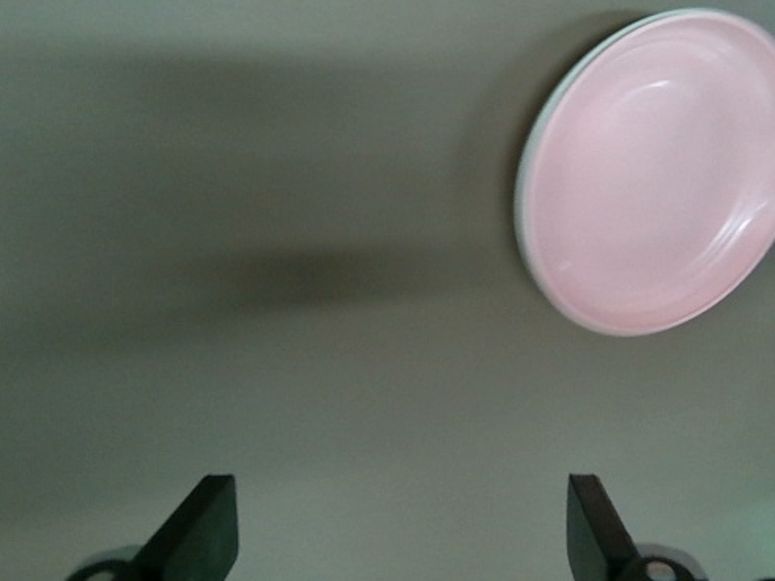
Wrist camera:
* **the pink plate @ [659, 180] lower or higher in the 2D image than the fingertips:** Higher.
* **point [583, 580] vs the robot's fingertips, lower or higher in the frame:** Lower.
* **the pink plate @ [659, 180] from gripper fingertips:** 293 mm.
